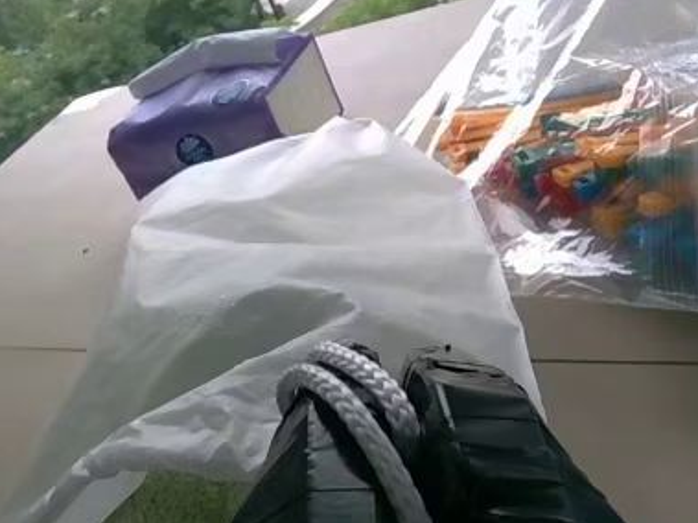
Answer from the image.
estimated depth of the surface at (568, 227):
27 cm
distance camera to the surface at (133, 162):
43 cm
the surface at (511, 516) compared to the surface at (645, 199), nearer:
The surface at (511, 516)
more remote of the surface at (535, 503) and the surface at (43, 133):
The surface at (43, 133)
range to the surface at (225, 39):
42 cm
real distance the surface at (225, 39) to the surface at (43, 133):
41 cm
